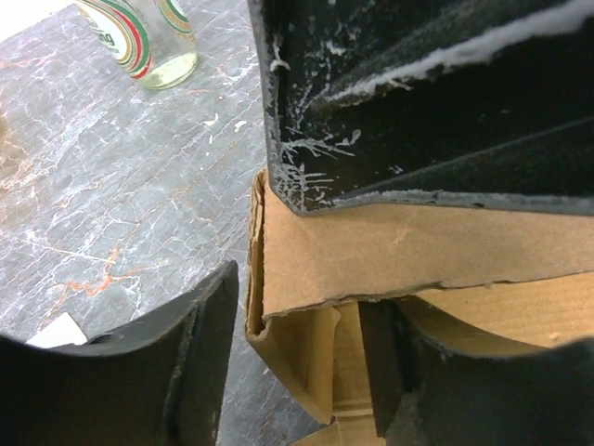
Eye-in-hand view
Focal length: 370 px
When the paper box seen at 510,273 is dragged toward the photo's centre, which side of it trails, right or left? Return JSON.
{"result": "right"}
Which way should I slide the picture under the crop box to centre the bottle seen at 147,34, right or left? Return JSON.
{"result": "right"}
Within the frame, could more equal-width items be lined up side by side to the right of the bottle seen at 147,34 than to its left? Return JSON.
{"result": "yes"}
